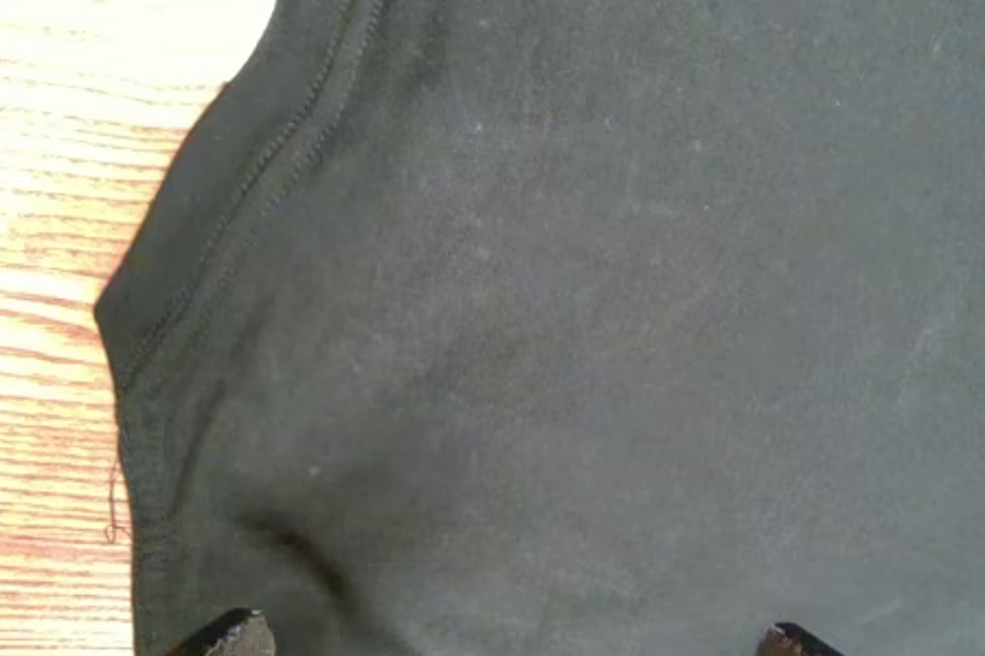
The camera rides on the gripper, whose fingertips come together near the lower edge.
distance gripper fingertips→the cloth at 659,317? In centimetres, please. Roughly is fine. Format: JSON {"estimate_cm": 15}
